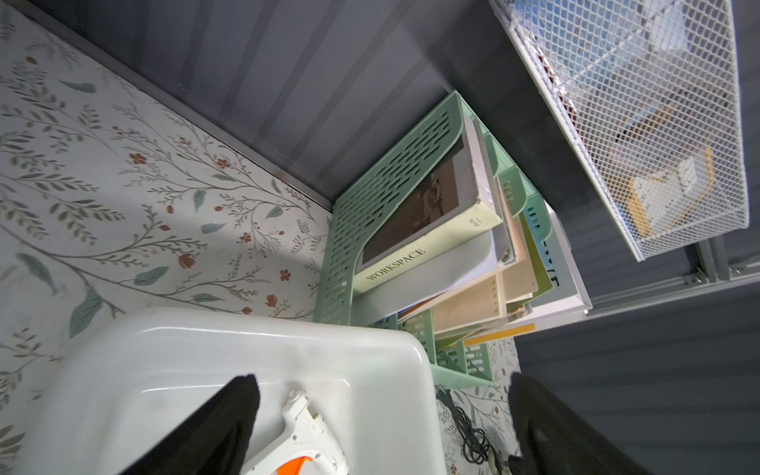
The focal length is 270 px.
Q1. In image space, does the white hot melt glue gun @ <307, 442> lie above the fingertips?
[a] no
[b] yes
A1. a

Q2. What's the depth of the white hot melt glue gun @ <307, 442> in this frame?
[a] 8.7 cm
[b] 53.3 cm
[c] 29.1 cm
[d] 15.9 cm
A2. c

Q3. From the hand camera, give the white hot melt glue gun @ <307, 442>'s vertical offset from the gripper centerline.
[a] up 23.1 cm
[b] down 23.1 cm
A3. b

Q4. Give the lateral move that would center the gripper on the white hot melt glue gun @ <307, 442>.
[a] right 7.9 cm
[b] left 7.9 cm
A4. b

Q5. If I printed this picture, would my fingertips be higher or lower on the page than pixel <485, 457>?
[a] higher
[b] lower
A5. a

